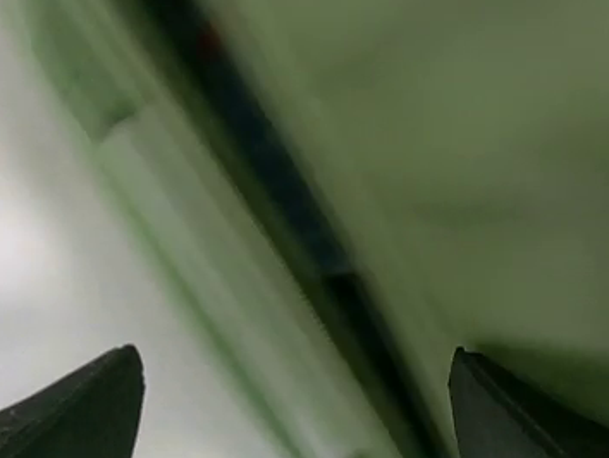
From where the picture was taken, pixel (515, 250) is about 0.122 m away.
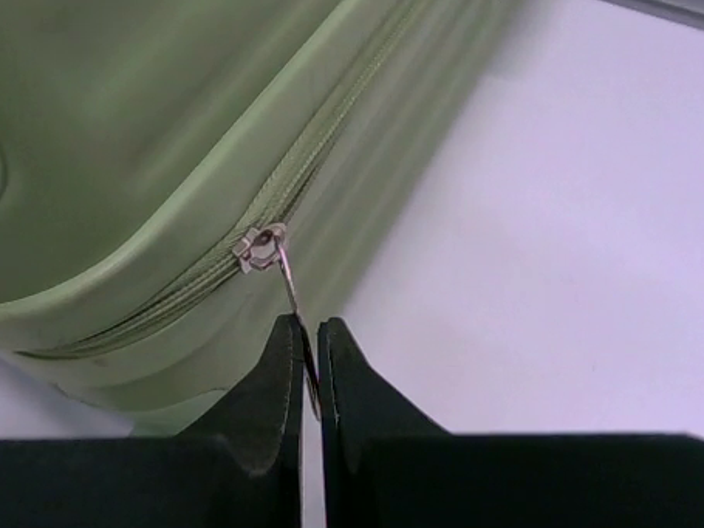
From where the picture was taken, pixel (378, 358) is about 0.250 m away.
